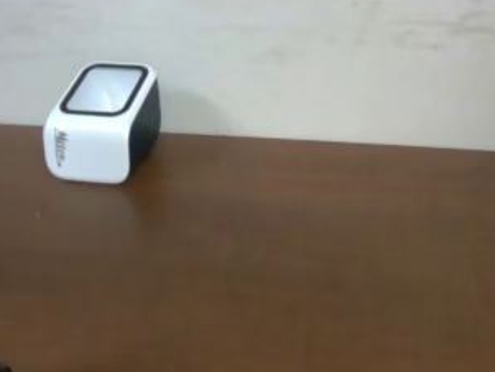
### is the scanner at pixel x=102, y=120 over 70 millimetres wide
yes

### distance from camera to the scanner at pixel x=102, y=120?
About 20.3 inches.

